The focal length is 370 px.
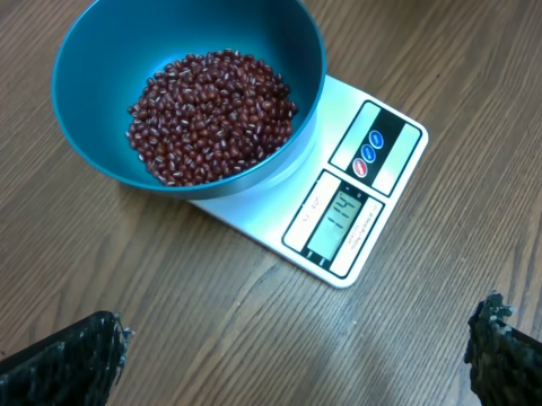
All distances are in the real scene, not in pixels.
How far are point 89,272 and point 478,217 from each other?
0.312 meters

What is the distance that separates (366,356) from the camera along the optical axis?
0.847ft

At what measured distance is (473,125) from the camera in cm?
30.8

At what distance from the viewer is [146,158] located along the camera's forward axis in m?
0.270

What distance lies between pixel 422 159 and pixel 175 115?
0.202m

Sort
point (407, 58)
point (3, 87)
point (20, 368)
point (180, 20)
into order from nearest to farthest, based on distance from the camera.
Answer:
point (20, 368) < point (180, 20) < point (407, 58) < point (3, 87)

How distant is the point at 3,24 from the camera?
0.391 meters

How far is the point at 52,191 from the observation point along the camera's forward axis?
32.5 cm

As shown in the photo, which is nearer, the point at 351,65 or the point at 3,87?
the point at 351,65

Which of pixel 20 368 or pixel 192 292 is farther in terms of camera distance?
pixel 192 292

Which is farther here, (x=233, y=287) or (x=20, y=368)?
(x=233, y=287)

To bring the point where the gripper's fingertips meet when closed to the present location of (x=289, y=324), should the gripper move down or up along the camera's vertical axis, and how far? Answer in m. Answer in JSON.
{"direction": "down", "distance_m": 0.056}

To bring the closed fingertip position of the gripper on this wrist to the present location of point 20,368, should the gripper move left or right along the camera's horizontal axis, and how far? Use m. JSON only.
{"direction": "left", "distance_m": 0.051}

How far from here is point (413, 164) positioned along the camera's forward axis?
11.27 inches

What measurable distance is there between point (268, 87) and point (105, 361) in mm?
226

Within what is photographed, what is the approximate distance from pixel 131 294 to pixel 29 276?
8.5 centimetres

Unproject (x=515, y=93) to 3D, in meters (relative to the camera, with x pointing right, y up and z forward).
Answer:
(0.222, 0.100, 0.315)

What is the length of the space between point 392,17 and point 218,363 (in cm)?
34.9

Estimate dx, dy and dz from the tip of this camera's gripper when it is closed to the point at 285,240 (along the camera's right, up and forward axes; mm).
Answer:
(4, 6, 176)

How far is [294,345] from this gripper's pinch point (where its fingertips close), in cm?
18.5

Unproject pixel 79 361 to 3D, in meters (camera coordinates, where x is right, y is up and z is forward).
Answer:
(-0.041, -0.035, 0.082)

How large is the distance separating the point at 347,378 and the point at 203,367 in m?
0.103

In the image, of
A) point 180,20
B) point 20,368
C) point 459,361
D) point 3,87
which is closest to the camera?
point 20,368

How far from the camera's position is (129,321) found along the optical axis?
28.3cm

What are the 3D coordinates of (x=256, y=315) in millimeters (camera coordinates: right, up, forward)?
(-10, -84, 275)

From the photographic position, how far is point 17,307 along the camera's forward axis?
11.62 inches

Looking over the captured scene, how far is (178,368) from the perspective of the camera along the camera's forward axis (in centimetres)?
26.9
